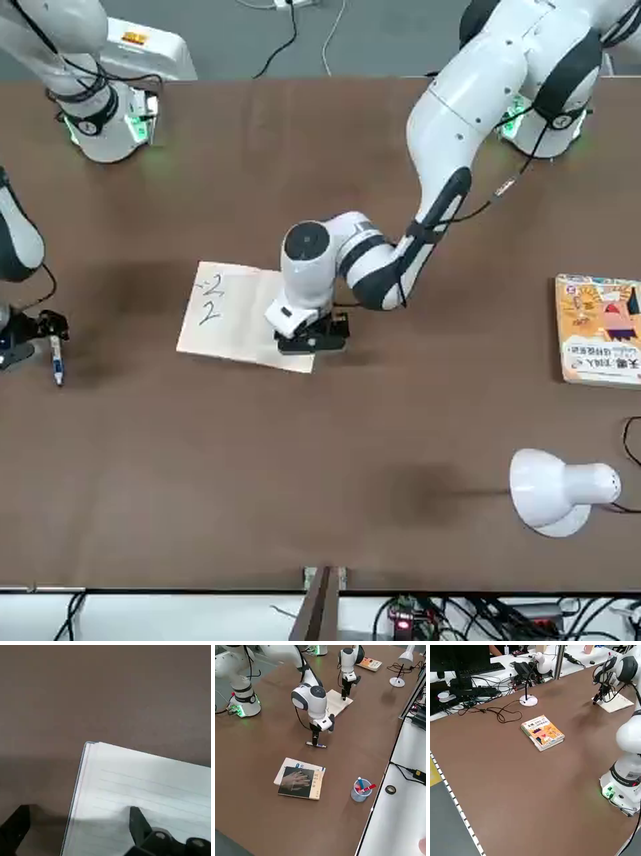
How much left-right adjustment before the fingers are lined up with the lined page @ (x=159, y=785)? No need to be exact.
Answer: That's 7 cm to the right.
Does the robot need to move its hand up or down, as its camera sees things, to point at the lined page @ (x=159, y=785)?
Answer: Up, in the camera frame.
